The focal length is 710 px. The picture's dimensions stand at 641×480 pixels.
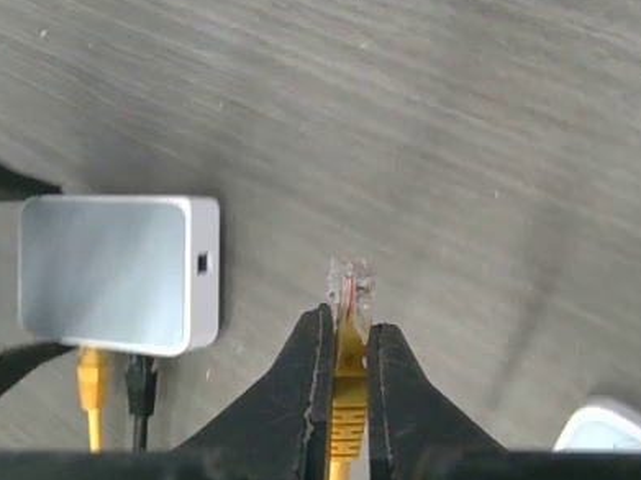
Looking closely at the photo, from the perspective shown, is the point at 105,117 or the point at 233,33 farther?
the point at 105,117

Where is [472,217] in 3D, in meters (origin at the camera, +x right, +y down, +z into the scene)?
(0.062, -0.009, 0.282)

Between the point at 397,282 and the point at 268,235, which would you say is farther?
the point at 268,235

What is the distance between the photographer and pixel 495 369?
27.7 cm

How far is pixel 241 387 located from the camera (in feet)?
1.098

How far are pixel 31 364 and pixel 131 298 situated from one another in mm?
53

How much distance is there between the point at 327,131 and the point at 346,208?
3.6cm

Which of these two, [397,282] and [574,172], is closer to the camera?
[574,172]

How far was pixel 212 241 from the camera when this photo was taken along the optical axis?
0.328 metres

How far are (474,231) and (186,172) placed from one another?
14.8 cm

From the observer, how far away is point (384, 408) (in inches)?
3.67

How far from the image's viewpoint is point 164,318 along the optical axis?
0.320m

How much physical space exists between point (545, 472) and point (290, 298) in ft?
0.956

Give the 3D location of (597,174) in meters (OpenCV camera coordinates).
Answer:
(0.104, -0.024, 0.259)

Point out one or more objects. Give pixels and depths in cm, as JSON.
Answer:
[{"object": "switch", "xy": [112, 272], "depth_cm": 33.4}]

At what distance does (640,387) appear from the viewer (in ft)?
0.823

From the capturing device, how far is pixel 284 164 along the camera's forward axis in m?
0.325

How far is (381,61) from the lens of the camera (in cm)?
30.2
